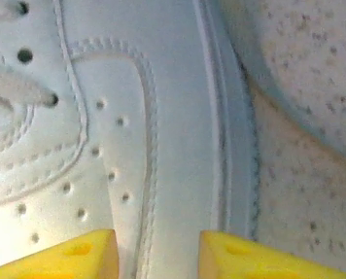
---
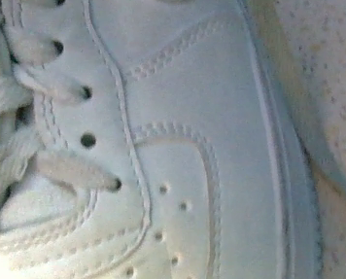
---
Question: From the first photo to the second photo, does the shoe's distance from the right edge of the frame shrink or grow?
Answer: shrink

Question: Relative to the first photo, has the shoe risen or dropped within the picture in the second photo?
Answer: dropped

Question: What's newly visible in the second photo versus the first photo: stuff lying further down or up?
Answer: up

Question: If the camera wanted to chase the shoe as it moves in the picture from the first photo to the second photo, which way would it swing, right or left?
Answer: right

